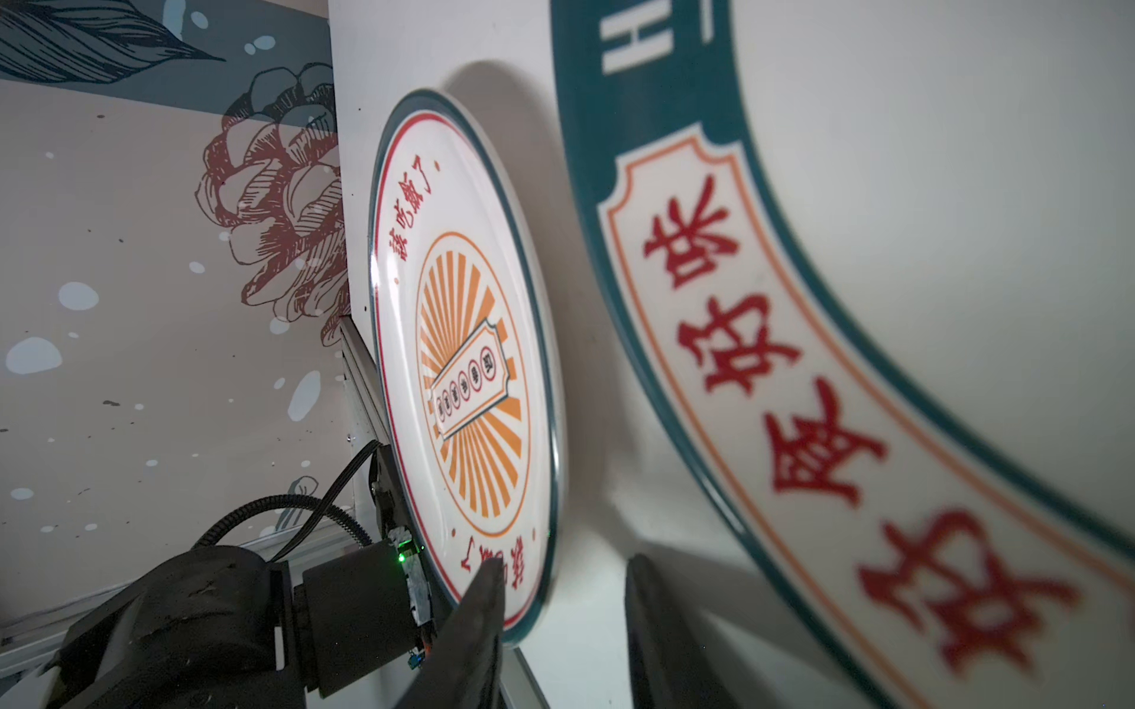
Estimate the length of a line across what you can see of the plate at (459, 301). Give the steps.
True span ≈ 15.3 cm
Opposite edges: (418, 90), (518, 640)
Apparent span = √((518 - 418)² + (640 - 90)²) = 559 px
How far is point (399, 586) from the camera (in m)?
0.232
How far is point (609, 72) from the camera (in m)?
0.064
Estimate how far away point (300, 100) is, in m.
0.371
